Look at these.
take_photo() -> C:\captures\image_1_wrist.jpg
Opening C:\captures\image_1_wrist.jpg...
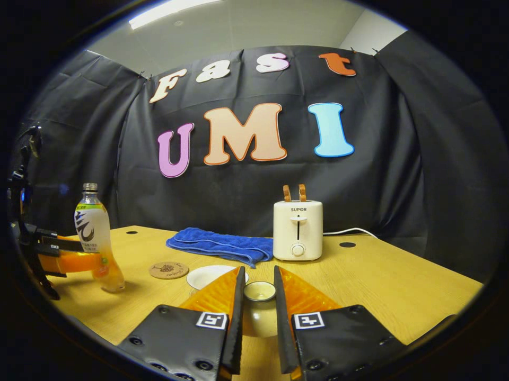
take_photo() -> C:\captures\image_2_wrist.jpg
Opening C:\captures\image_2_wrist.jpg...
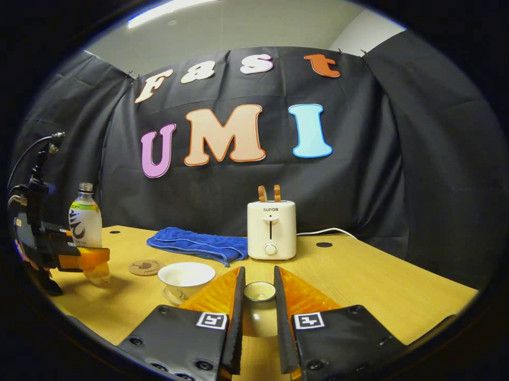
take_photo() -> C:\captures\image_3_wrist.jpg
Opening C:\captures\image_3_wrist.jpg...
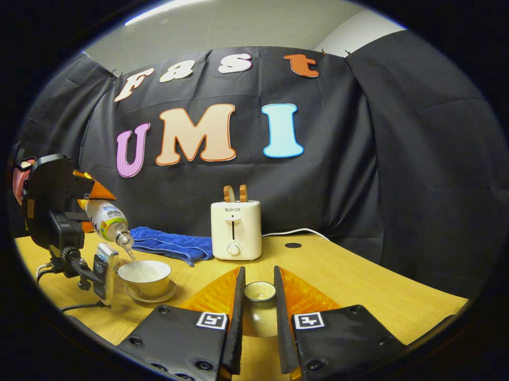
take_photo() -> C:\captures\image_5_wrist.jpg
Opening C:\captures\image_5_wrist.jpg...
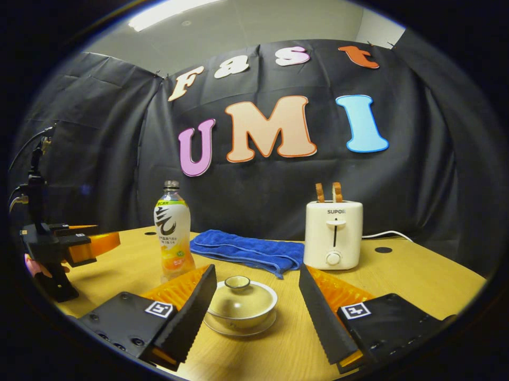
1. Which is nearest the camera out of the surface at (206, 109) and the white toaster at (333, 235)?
the white toaster at (333, 235)
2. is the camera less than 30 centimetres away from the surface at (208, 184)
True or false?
false
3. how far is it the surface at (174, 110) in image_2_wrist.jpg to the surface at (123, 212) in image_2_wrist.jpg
roughly 73.7 centimetres
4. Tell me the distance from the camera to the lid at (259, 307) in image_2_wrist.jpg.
roughly 9.6 centimetres
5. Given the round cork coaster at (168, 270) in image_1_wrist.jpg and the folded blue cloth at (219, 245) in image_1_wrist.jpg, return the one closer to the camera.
the round cork coaster
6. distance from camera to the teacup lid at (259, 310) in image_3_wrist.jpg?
roughly 9.3 centimetres
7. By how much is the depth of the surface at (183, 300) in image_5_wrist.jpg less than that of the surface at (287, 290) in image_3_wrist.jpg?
2.1 centimetres
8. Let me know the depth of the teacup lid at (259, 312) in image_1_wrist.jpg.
roughly 9.2 centimetres
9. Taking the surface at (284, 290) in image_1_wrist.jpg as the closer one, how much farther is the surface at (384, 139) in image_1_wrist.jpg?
roughly 43.4 centimetres
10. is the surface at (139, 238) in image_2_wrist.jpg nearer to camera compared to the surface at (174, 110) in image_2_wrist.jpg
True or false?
true
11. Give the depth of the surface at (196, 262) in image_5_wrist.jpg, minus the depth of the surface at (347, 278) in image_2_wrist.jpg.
12.7 centimetres
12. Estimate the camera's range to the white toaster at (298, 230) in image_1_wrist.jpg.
roughly 39.8 centimetres
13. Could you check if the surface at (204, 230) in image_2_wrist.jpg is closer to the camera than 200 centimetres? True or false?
true
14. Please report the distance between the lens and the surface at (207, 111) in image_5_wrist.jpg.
roughly 79.0 centimetres
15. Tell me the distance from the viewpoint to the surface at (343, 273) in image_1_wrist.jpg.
roughly 29.4 centimetres
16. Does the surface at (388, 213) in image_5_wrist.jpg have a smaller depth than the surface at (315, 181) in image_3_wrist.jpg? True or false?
true
